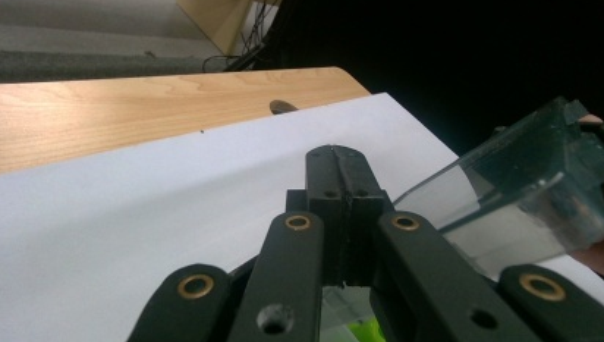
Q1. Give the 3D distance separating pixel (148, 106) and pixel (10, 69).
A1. 123.9 centimetres.

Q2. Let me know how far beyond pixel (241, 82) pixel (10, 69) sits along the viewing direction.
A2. 70.3 centimetres.

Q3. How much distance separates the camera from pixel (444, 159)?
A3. 49.2 centimetres.

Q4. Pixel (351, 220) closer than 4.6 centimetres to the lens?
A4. No.

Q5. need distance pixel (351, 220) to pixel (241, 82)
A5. 35.9 centimetres.

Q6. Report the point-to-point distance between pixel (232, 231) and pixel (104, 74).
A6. 141.7 centimetres.

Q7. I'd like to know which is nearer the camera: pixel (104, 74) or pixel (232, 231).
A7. Pixel (232, 231).

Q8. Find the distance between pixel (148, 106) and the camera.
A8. 29.7 centimetres.

